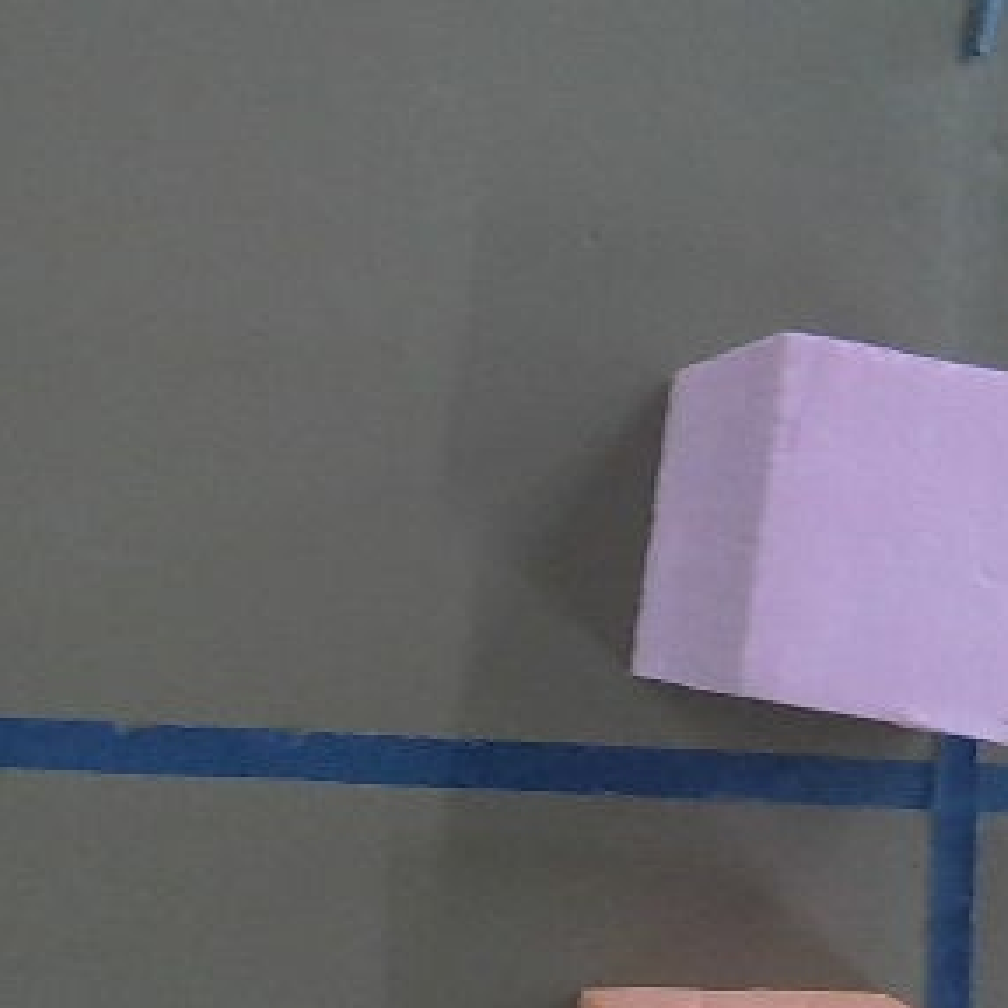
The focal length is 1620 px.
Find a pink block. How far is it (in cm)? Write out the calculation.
Position in the image: (890, 533)
Edges: (861, 710), (923, 359)
Size in pixels = √((923 - 861)² + (710 - 359)²) = 356 px
True size ≈ 5.8 cm
Distance = focal length × true size / size in pixels = 1620 × 5.8 / 356 = 26.4 cm
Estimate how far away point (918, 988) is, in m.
0.325
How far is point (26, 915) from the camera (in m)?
0.306
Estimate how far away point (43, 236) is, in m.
0.306
